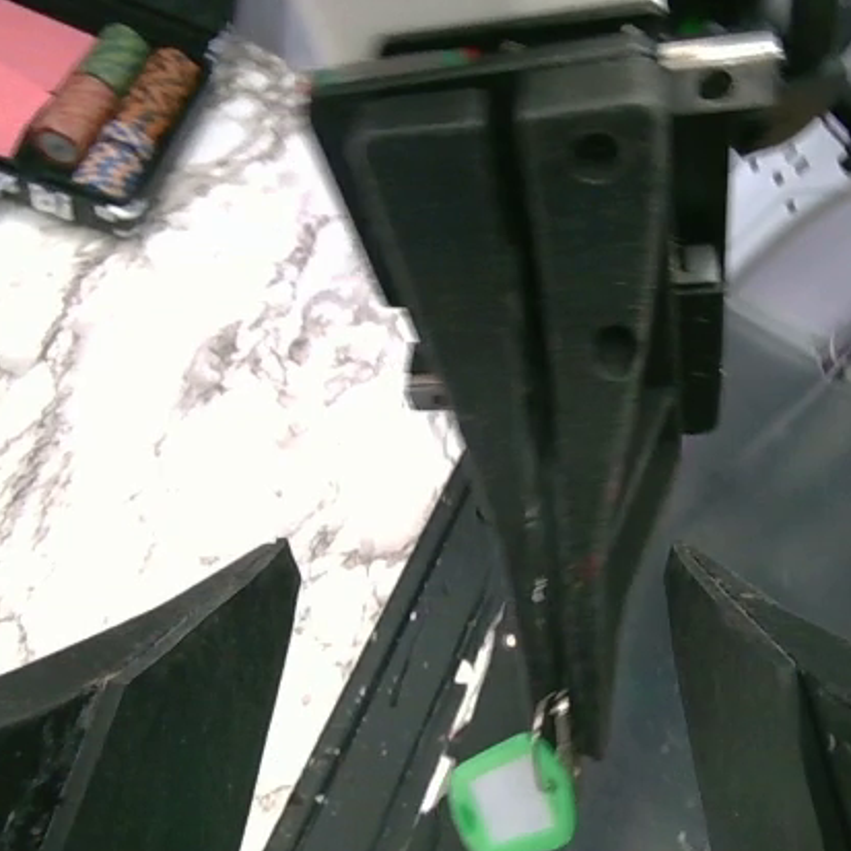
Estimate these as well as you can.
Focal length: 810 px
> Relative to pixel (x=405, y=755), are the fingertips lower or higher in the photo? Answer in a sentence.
The fingertips are higher in the photo.
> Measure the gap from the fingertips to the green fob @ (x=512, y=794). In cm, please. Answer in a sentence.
The distance separating the green fob @ (x=512, y=794) from the fingertips is 4.8 cm.
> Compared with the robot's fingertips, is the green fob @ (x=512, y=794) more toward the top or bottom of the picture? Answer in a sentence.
The green fob @ (x=512, y=794) is closer to the bottom edge than the robot's fingertips.
